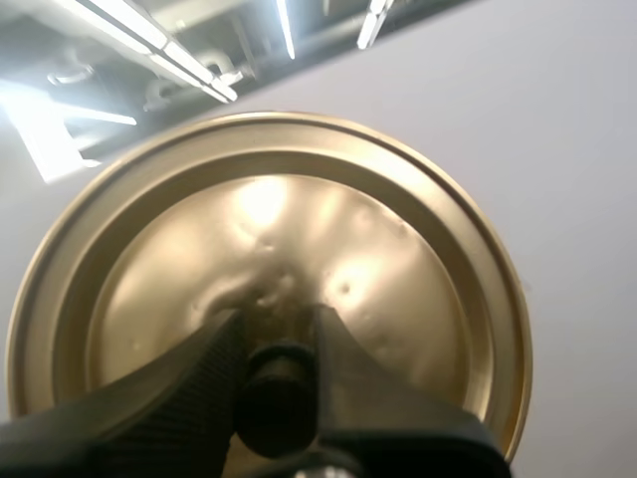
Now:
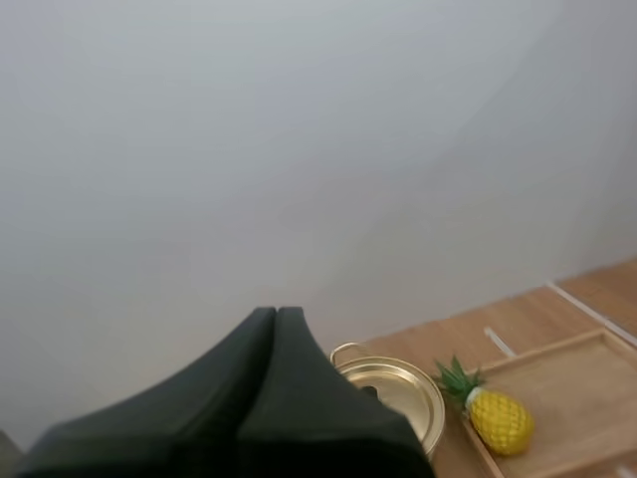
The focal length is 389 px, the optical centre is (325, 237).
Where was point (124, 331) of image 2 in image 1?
out of view
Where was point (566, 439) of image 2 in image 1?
out of view
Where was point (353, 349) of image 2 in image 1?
out of view
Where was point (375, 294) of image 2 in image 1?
out of view
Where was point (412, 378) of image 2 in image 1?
out of view
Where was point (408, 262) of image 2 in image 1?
out of view
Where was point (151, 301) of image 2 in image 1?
out of view
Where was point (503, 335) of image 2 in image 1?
out of view
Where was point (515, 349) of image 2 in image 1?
out of view
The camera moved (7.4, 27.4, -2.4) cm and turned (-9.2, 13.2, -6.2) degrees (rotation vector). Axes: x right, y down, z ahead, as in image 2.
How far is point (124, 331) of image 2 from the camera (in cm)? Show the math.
In image 1: out of view, so can't triangulate
Estimated depth: about 57.5 cm
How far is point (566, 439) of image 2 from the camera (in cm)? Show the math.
In image 1: out of view, so can't triangulate
Estimated depth: about 44.2 cm
